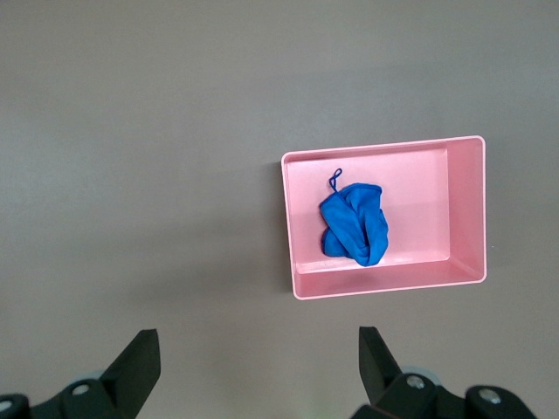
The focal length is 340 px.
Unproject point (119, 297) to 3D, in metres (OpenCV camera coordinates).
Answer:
(-0.316, 0.168, 0.653)

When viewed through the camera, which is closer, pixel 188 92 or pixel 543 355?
pixel 188 92

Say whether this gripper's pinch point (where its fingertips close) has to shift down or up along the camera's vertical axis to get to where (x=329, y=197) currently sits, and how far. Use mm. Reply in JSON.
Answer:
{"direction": "up", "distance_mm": 84}

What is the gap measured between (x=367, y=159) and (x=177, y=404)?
2.030 feet

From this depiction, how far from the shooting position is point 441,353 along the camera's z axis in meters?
0.673

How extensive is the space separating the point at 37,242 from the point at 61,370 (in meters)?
0.266

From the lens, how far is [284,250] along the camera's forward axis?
0.642m

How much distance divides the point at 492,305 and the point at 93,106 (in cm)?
84.2

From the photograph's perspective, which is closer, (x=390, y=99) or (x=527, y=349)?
(x=390, y=99)

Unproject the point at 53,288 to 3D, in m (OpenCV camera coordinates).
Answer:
(-0.443, 0.151, 0.650)

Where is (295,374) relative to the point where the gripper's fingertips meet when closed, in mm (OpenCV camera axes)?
(39, 269, 514)

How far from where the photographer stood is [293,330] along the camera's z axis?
66.5 cm

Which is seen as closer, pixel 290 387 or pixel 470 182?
pixel 470 182

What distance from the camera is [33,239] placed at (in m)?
0.636

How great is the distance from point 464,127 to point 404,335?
0.413m

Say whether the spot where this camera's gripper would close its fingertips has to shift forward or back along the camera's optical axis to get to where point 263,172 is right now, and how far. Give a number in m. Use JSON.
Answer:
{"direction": "forward", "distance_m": 0.457}

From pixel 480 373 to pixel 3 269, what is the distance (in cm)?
96.5

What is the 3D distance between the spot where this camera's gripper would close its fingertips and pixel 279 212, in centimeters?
47.1

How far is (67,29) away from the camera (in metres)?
0.584

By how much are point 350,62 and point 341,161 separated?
173 mm

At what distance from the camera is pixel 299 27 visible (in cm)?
58.5

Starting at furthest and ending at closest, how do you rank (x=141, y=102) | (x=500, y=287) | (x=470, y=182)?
(x=500, y=287)
(x=141, y=102)
(x=470, y=182)

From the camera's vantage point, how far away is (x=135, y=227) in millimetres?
634

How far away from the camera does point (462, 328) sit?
666mm

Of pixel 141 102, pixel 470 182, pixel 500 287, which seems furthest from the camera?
pixel 500 287

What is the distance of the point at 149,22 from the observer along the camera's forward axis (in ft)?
1.912

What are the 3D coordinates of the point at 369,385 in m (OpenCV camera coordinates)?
(0.034, 0.069, 0.132)
